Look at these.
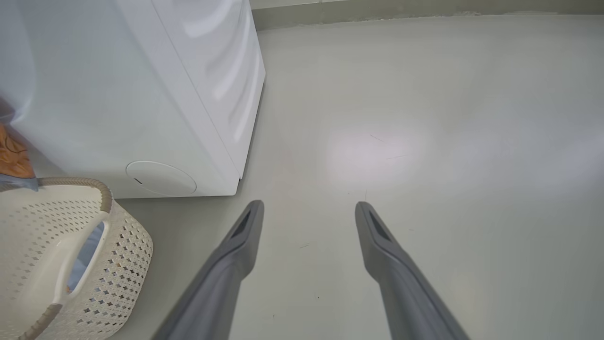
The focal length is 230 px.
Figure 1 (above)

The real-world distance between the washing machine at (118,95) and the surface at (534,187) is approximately 24.1 in.
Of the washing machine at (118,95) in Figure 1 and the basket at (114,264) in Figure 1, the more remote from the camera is the basket.
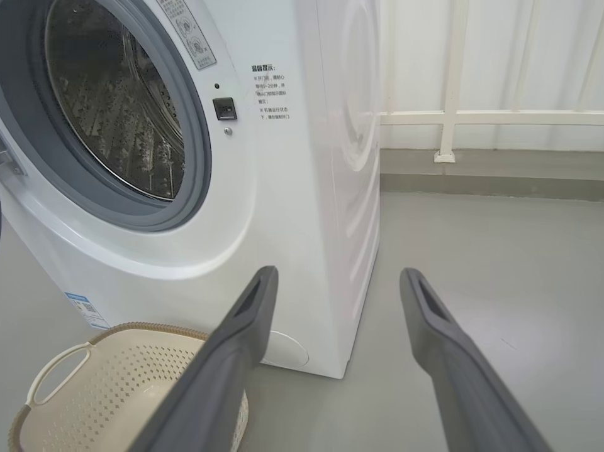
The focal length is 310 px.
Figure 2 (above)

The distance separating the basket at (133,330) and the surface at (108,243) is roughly 5.8 in.
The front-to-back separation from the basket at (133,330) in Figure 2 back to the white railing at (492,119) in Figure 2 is 14.3 in.
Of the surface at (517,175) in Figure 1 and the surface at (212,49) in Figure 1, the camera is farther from the surface at (517,175) in Figure 1.
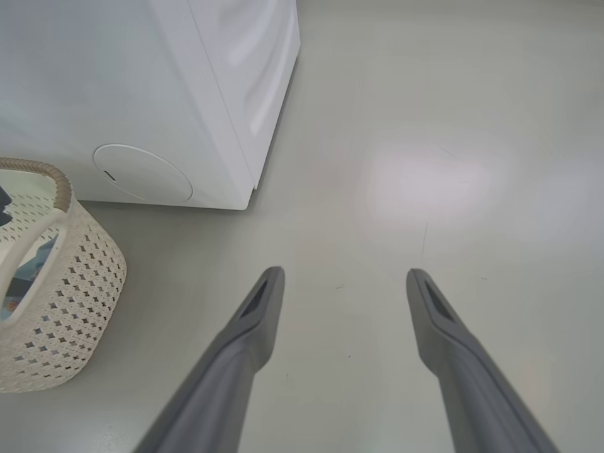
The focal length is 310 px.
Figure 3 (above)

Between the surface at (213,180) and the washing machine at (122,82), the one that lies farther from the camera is the surface at (213,180).
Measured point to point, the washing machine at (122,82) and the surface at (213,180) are 4.9 in apart.
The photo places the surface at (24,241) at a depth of 9.8 in.
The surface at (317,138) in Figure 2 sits 11.5 in from the camera.
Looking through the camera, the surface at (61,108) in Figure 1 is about 9.9 in away.
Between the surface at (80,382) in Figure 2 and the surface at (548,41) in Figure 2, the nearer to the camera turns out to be the surface at (80,382) in Figure 2.
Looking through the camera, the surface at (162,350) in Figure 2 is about 21.2 in away.
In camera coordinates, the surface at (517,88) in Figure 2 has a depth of 34.2 in.
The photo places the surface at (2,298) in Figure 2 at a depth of 35.3 in.
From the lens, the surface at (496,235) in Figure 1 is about 13.3 in away.
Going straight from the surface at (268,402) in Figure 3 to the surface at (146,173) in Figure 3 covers 10.8 in.
